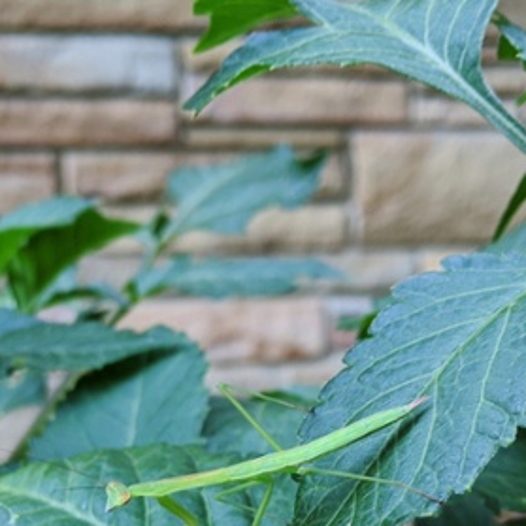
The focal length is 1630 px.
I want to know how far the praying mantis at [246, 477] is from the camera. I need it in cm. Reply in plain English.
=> The depth of the praying mantis at [246, 477] is 41.2 cm.
